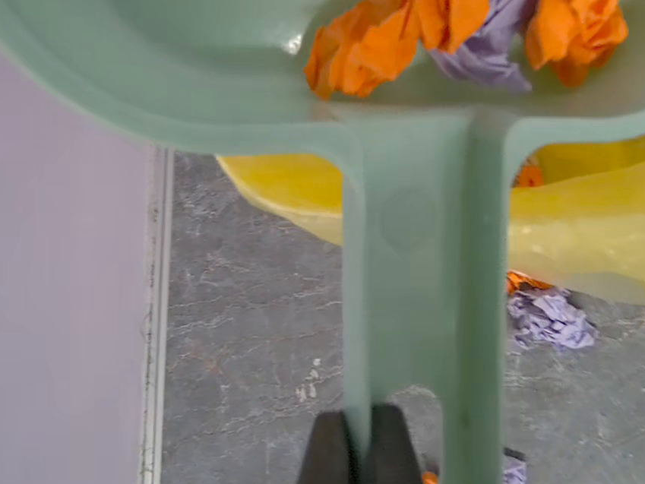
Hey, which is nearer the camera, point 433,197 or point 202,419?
Of point 433,197 and point 202,419, the one in front from the camera's view is point 433,197.
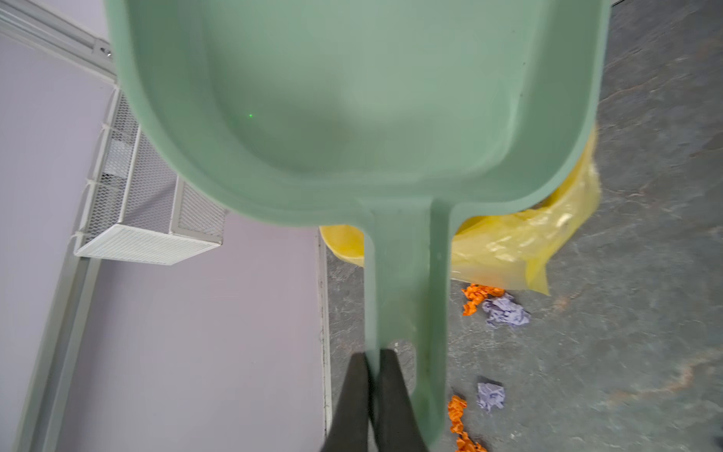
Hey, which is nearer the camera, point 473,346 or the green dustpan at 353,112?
Of point 473,346 and the green dustpan at 353,112, the one in front from the camera's view is the green dustpan at 353,112.
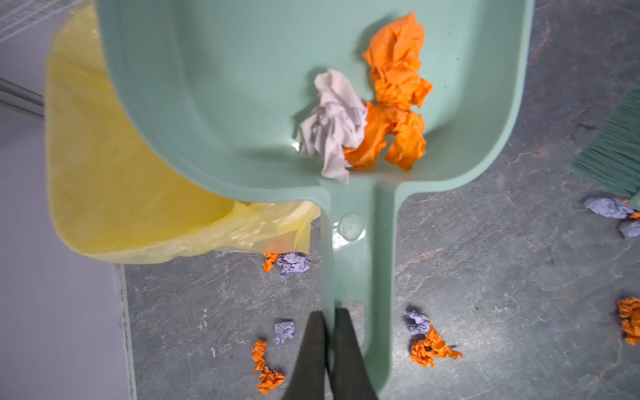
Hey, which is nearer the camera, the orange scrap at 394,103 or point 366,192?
Of the orange scrap at 394,103 and point 366,192, the one in front from the camera's view is point 366,192.
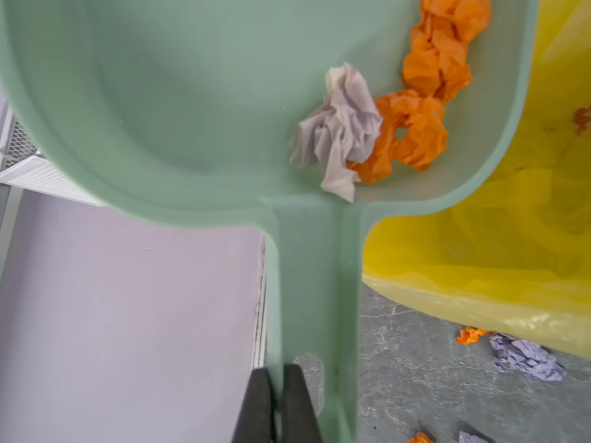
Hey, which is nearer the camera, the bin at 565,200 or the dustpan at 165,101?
Of the bin at 565,200 and the dustpan at 165,101, the one in front from the camera's view is the dustpan.
